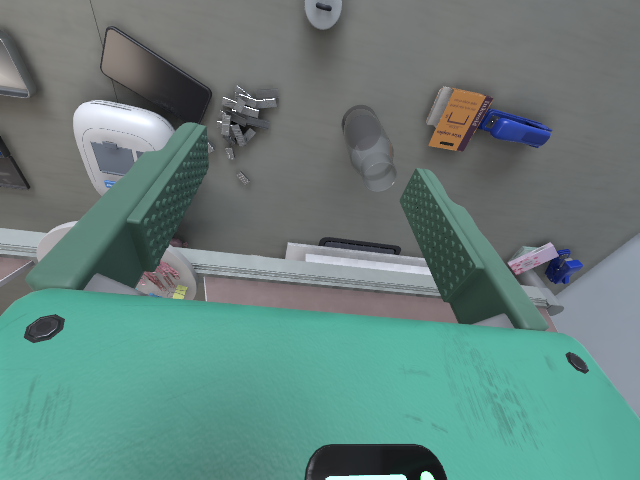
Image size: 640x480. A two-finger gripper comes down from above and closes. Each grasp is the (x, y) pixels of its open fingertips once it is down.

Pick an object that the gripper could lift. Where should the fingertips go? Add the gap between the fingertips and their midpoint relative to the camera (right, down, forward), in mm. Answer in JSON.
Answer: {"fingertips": [[488, 139], [507, 108]], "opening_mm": 52, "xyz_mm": [309, -201, 473]}

